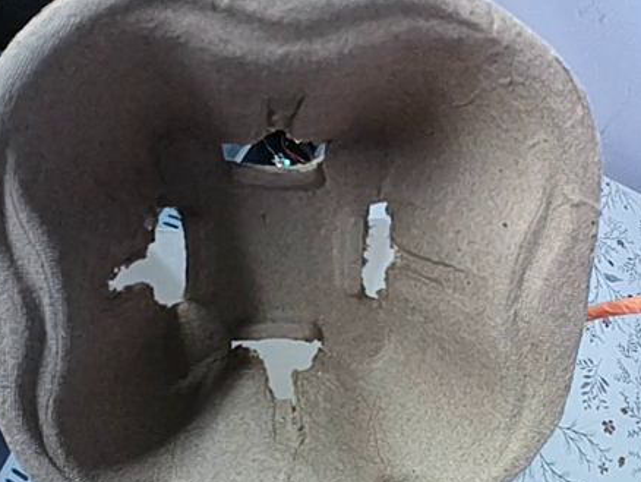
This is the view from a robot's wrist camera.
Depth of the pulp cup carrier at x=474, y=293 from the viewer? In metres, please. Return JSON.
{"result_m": 0.089}
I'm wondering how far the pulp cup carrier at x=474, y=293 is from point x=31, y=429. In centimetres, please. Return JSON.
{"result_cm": 8.2}
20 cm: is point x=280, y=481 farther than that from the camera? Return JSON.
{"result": false}
